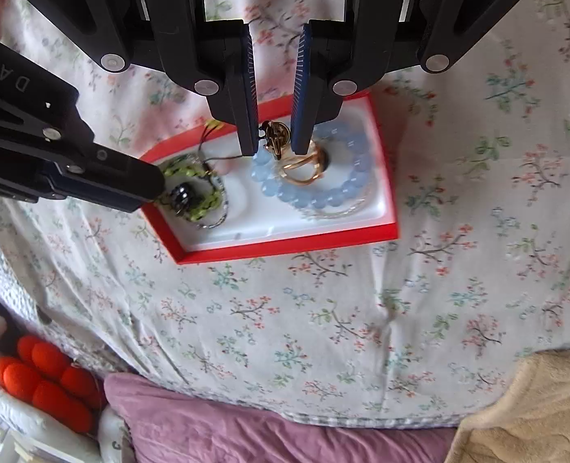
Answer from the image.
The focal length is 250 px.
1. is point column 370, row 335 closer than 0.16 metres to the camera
nope
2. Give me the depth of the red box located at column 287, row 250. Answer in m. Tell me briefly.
The camera is 0.207 metres from the red box located at column 287, row 250.
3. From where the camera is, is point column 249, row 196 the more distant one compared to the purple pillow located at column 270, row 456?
nope
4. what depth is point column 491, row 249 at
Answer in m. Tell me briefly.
I'd say 0.216 metres.
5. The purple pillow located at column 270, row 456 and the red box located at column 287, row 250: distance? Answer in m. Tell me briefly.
They're about 0.496 metres apart.
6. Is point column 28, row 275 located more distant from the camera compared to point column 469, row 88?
yep
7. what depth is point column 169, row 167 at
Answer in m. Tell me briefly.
Roughly 0.203 metres.
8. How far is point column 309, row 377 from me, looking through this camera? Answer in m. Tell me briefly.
Looks like 0.344 metres.
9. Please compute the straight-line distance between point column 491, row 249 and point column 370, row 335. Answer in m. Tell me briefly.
Straight line: 0.155 metres.
